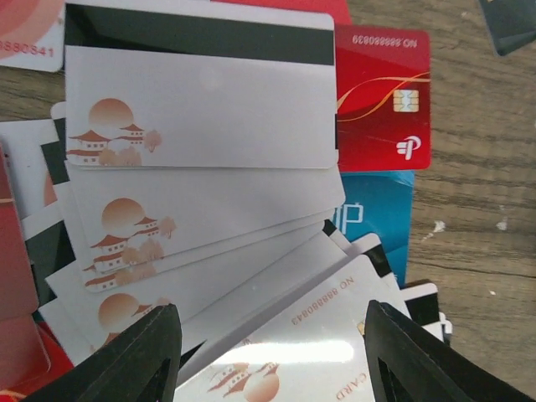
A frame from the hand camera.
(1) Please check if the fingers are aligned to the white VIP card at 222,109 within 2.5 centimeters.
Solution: no
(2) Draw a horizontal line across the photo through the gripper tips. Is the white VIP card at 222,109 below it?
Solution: No.
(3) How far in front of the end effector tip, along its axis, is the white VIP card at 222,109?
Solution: 3.9 centimeters along the approach axis.
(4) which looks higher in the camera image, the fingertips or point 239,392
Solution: The fingertips are higher in the camera image.
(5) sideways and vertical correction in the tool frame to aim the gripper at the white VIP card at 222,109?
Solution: It's 1.7 centimeters to the left and 5.4 centimeters up.
